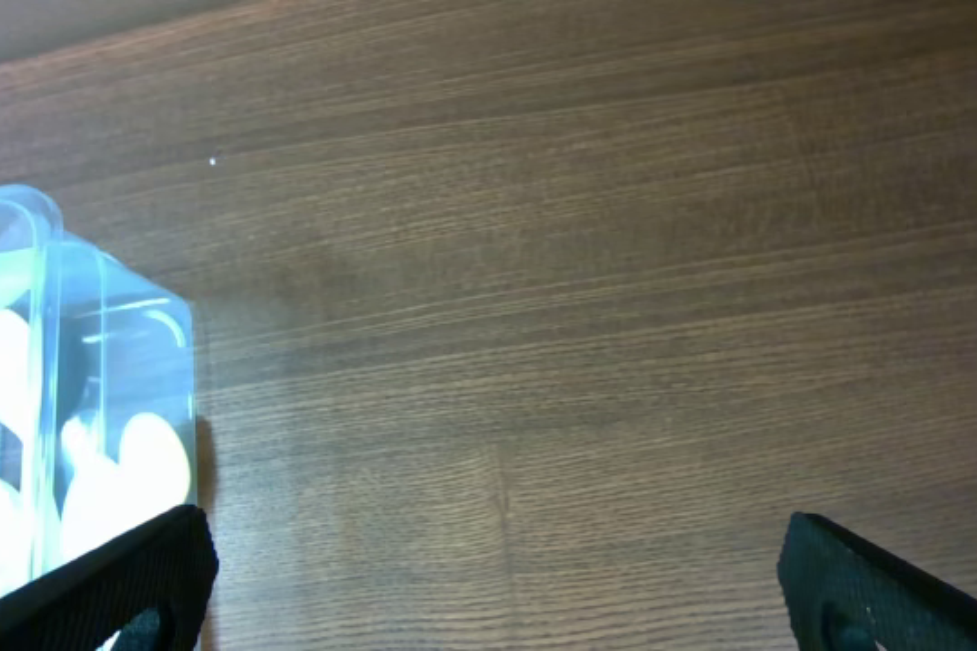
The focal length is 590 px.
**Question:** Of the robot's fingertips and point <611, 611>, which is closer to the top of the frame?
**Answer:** the robot's fingertips

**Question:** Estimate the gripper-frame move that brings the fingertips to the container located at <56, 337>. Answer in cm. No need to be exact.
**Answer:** left: 22 cm / down: 6 cm / forward: 19 cm

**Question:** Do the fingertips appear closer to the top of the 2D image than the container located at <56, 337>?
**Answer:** no

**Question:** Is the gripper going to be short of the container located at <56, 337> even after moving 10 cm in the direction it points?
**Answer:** yes

